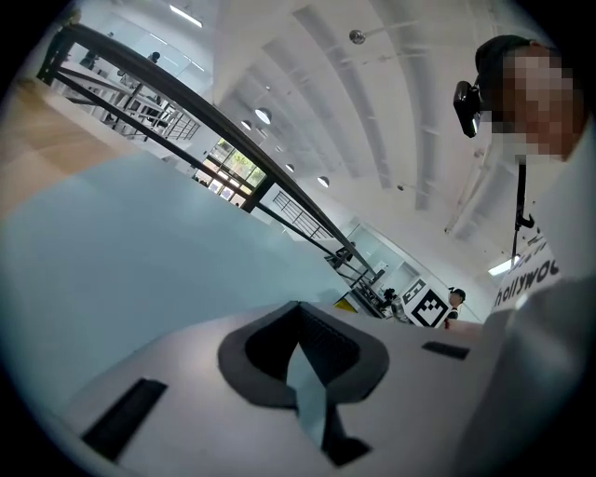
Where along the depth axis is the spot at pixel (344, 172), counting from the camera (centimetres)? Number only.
551.2
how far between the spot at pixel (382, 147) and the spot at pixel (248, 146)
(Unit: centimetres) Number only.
400.0
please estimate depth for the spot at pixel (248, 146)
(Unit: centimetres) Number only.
59.8
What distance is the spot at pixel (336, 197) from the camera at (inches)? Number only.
224.3
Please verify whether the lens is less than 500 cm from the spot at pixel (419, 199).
Yes
